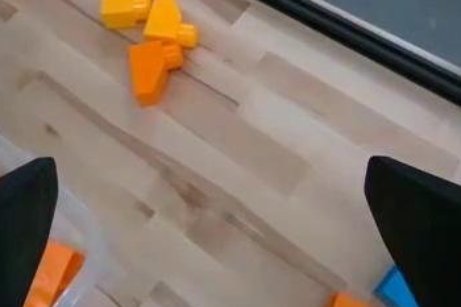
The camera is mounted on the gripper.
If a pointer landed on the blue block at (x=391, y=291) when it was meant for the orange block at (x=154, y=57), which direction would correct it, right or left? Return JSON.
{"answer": "left"}
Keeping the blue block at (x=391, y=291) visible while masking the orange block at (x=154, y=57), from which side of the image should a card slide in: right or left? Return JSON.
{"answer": "left"}
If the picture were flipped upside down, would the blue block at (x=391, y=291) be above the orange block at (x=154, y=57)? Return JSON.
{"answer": "yes"}
